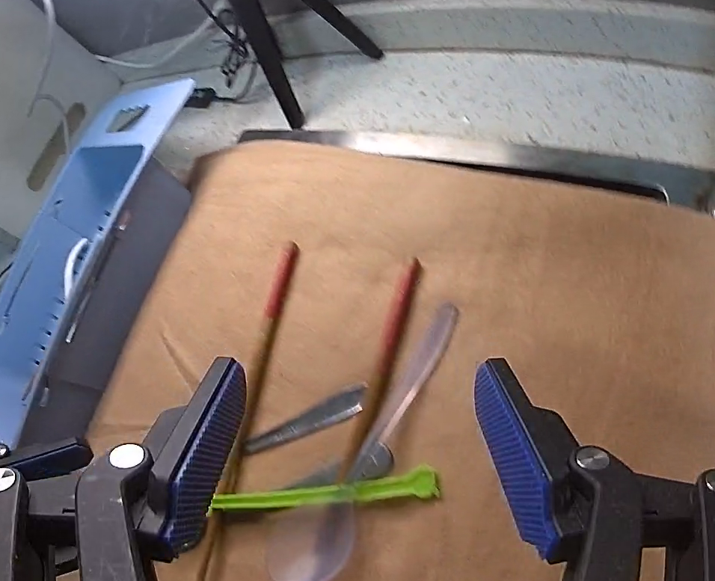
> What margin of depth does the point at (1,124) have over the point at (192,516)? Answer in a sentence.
The depth of the point at (1,124) exceeds that of the point at (192,516) by 37.3 centimetres.
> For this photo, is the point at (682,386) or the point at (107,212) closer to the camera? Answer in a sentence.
Measured from the camera, the closer of the point at (682,386) and the point at (107,212) is the point at (682,386).
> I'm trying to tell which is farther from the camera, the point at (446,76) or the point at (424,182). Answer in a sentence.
In this photo, of the point at (446,76) and the point at (424,182), the more distant one is the point at (446,76).
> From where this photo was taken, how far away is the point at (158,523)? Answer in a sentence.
Relative to the camera, the point at (158,523) sits at a depth of 6.5 centimetres.
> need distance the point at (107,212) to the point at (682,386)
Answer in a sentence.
The segment joining the point at (107,212) and the point at (682,386) has a length of 50.3 centimetres.
